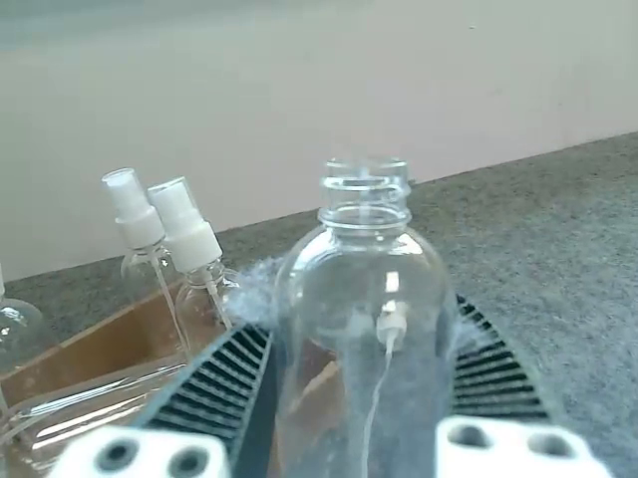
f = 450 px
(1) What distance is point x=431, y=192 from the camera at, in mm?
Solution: 483 mm
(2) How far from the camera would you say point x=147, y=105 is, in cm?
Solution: 40.8 cm
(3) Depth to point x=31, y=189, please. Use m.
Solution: 0.414 m
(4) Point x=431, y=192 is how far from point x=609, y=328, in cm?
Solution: 23.3 cm
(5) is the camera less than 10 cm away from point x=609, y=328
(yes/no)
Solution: no
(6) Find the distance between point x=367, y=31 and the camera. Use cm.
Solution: 42.7 cm
